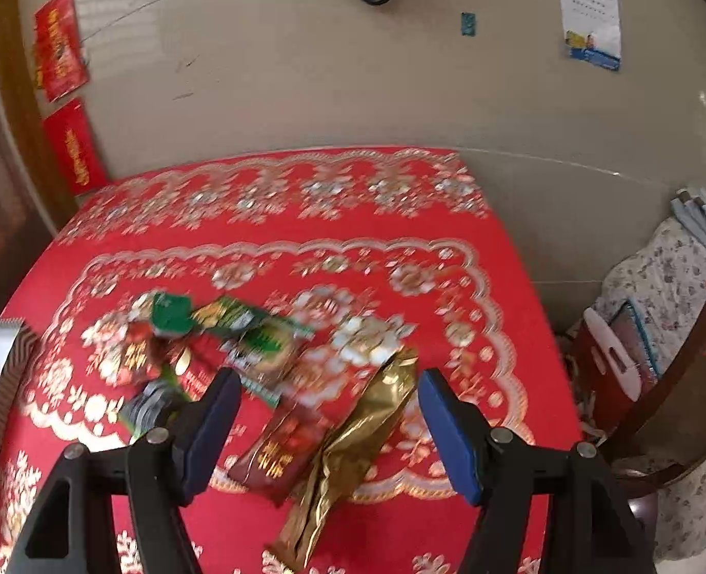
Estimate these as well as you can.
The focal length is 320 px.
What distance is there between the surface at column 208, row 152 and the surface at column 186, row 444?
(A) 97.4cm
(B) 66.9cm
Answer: (B)
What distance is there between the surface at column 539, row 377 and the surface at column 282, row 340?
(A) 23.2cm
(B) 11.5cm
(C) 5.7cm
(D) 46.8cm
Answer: (A)
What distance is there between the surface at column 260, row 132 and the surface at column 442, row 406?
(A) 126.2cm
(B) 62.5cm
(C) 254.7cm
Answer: (B)
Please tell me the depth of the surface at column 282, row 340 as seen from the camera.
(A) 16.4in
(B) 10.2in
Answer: (B)
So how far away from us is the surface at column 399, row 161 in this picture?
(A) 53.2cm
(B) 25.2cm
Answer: (A)
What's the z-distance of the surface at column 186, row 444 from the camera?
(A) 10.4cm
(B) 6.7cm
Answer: (B)
